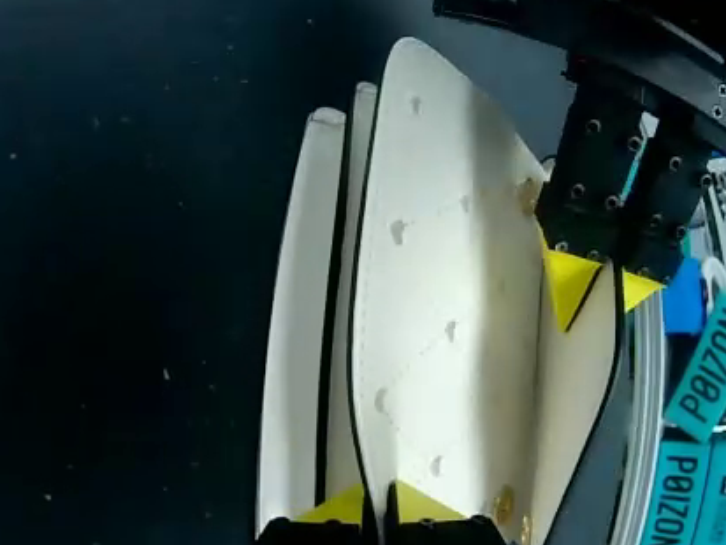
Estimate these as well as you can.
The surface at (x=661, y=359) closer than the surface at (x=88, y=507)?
no
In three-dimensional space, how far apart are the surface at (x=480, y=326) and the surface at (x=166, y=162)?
Straight line: 134 mm.
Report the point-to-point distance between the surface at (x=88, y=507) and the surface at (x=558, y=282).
177 mm
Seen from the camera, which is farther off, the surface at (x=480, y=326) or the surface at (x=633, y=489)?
The surface at (x=633, y=489), I'd say.
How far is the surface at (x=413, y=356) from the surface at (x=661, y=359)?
Around 910 mm.
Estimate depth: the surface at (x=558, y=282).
Looks like 115 mm.
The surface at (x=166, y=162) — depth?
The depth is 119 mm.
